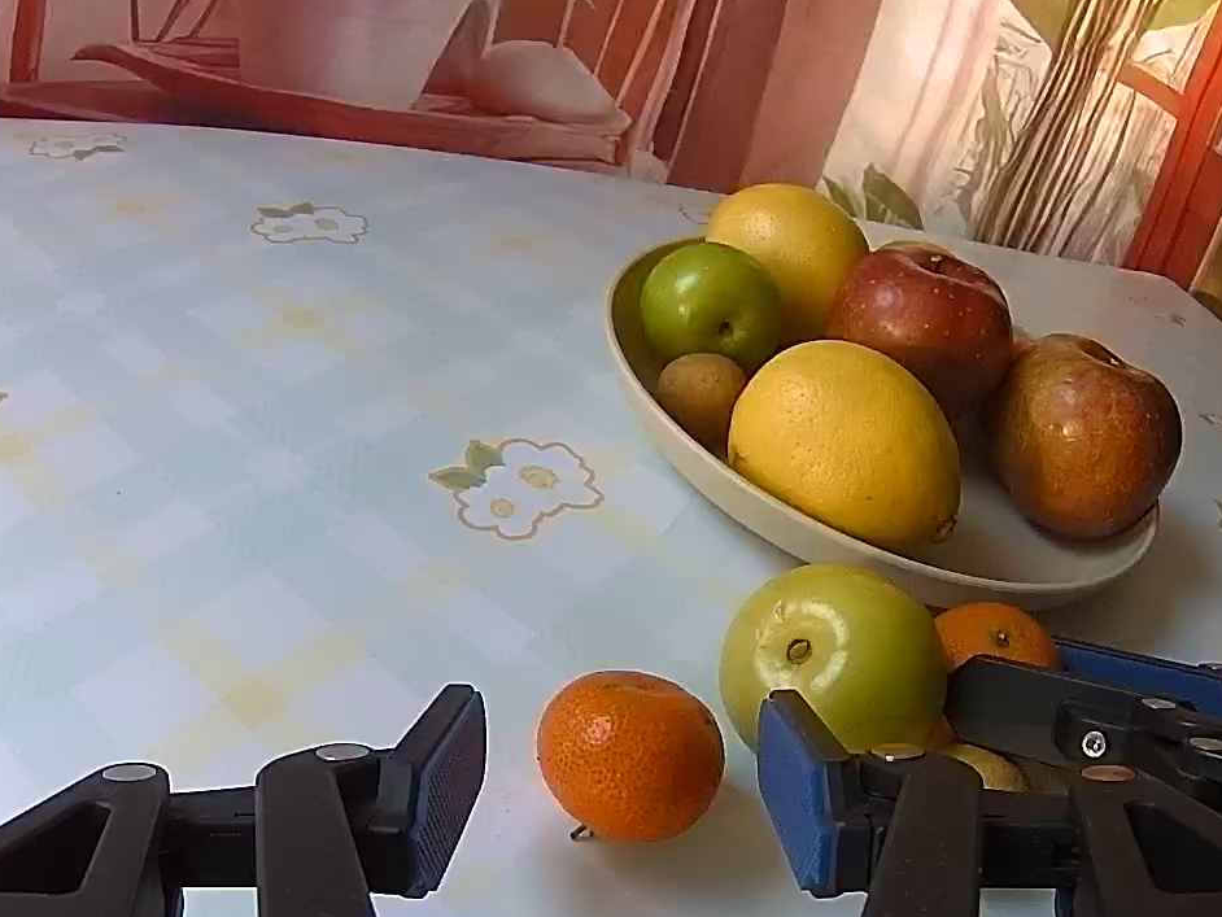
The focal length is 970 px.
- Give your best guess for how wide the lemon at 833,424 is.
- roughly 6.1cm
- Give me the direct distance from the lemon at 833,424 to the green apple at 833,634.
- roughly 6.6cm
